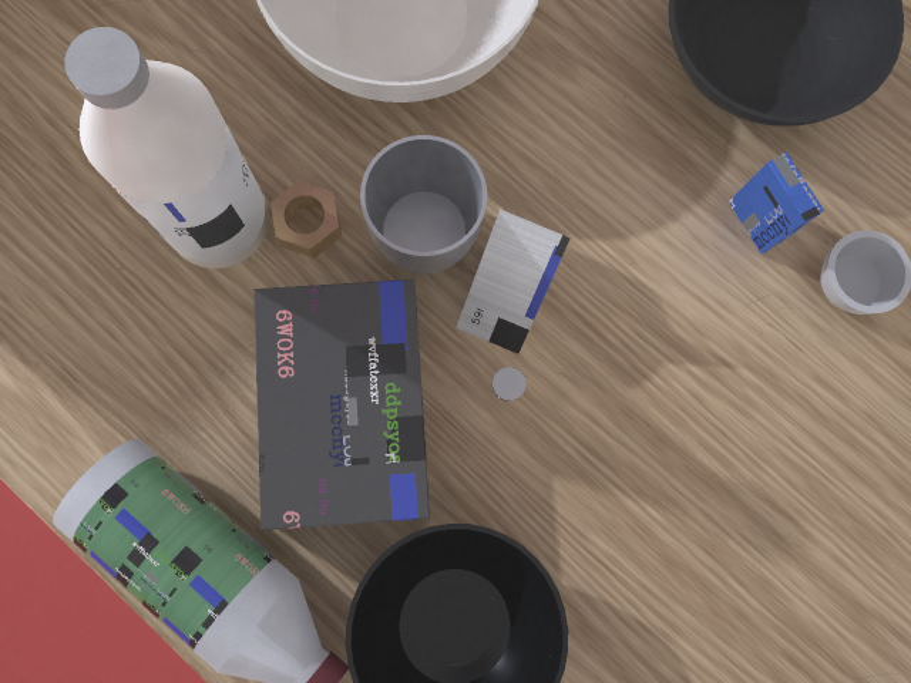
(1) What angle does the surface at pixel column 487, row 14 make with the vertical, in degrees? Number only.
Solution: 46
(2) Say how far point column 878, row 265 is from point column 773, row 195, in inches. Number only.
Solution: 4.0
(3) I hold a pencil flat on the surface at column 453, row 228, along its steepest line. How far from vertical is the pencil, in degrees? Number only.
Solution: 90
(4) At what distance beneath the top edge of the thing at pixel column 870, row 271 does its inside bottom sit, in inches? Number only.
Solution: 0.8
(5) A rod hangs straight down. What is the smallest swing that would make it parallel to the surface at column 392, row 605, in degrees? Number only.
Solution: 46
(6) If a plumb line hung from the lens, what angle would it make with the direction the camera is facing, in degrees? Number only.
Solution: 11
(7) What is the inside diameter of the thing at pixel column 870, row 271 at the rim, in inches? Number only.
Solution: 1.7
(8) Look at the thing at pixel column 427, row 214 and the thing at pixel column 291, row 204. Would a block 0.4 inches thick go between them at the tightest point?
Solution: yes
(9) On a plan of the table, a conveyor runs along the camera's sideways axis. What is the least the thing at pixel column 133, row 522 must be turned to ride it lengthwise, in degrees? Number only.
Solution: 40
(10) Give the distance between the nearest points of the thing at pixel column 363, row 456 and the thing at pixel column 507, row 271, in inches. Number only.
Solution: 0.9
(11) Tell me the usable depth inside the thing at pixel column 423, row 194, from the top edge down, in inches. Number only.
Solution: 2.6
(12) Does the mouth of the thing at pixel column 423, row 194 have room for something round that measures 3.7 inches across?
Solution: no
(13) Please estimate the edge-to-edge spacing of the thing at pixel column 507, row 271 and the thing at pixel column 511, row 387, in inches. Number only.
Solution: 0.4
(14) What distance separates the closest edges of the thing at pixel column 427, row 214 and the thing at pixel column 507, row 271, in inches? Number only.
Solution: 0.3
